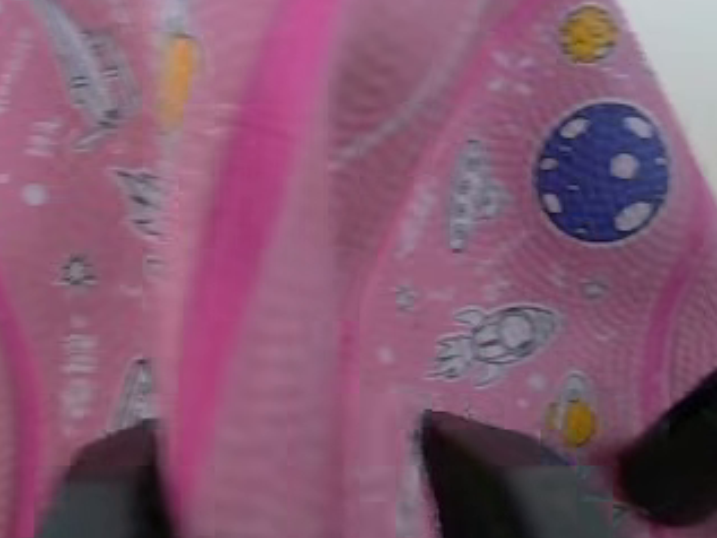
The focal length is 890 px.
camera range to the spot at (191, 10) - 9.6 cm
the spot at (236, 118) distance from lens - 8.2 cm
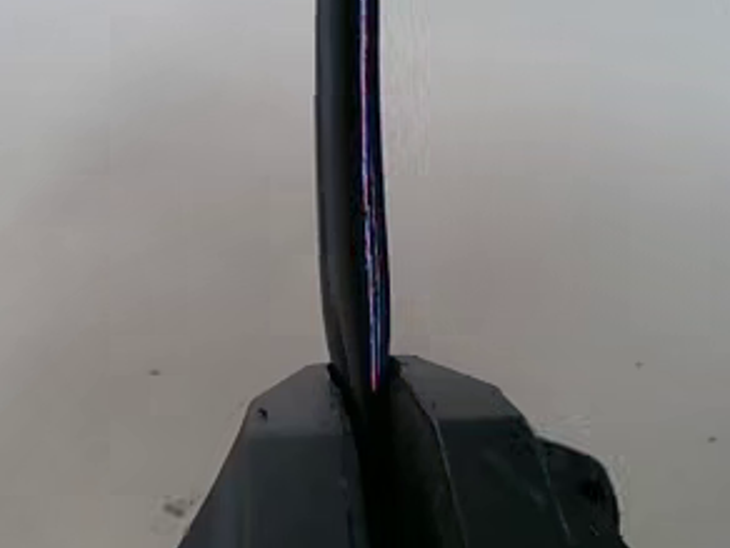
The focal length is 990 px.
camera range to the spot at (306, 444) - 7.6 cm
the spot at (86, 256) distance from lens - 24.8 cm
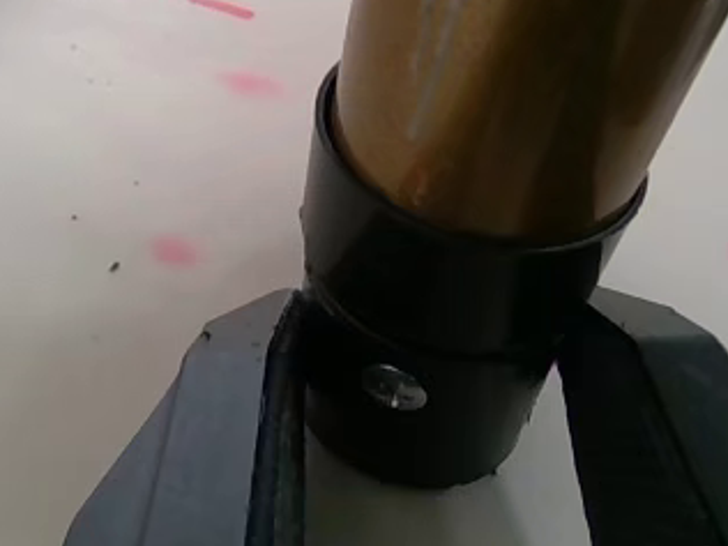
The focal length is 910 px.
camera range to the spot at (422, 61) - 6.6 cm
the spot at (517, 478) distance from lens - 10.6 cm
